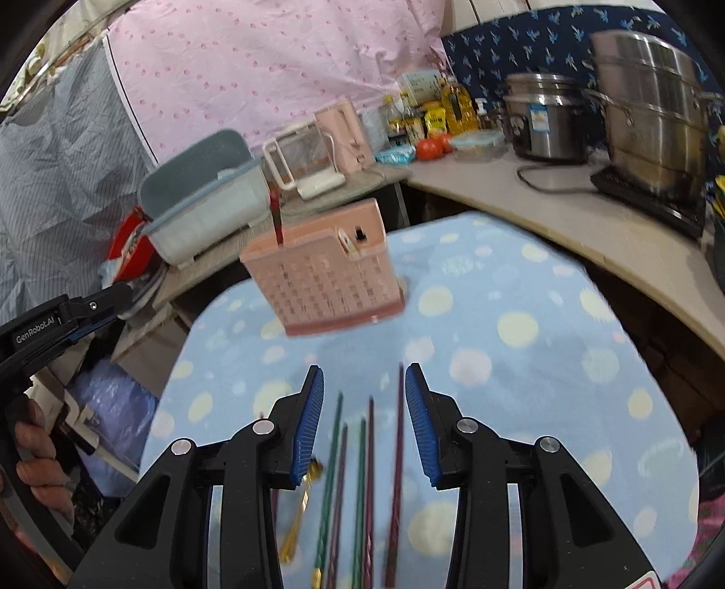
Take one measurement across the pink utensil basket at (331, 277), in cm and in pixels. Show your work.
Actual span ≈ 15.8 cm
Edge pixels: (305, 220), (339, 328)
Span in the image = √((339 - 305)² + (328 - 220)²) = 113 px
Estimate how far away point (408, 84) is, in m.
0.918
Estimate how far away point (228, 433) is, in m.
0.309
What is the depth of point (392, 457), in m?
0.239
